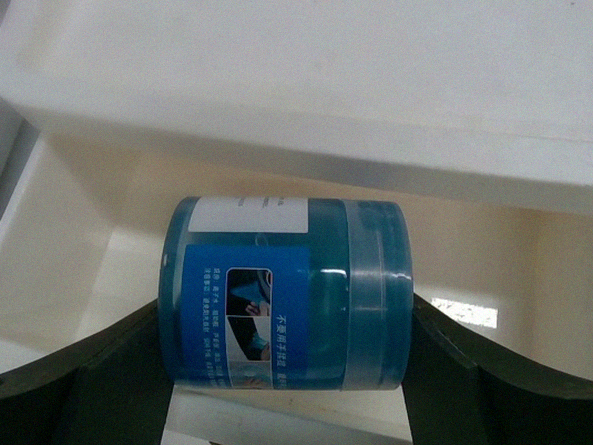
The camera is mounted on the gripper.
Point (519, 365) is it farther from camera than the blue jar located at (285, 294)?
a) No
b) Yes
a
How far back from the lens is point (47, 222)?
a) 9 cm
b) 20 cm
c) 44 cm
b
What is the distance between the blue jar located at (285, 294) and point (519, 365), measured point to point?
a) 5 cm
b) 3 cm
a
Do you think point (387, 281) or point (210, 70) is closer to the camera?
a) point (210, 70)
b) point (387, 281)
b
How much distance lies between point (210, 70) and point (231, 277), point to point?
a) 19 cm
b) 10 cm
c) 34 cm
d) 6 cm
b
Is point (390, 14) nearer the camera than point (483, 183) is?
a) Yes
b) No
b
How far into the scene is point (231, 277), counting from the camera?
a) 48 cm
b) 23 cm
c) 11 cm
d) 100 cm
c
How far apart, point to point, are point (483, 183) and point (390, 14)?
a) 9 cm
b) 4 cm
a
